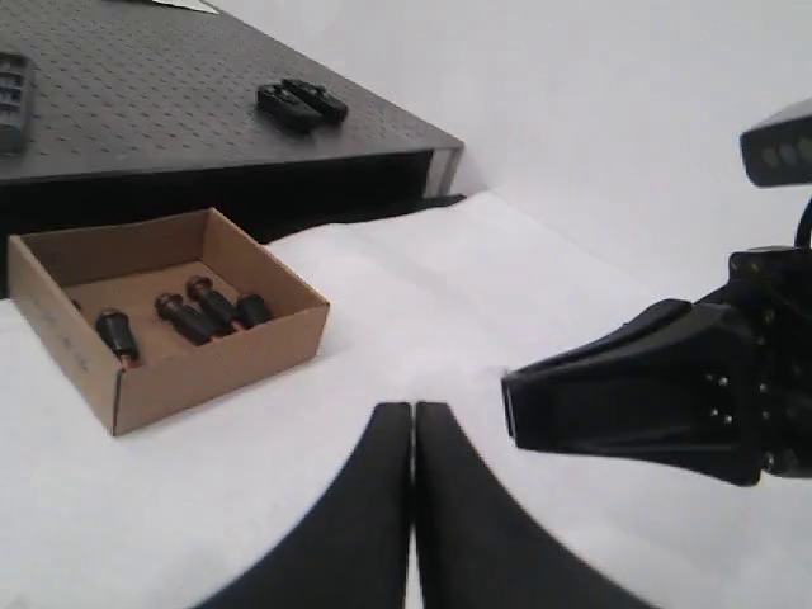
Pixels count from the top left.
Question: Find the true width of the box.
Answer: 158 mm

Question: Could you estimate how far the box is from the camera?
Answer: 383 mm

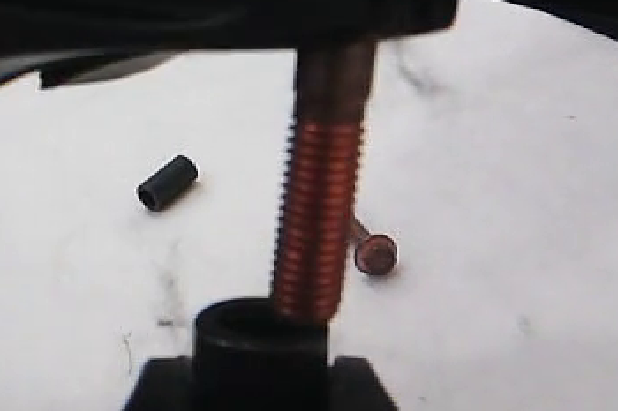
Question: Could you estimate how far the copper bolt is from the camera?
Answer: 106 mm

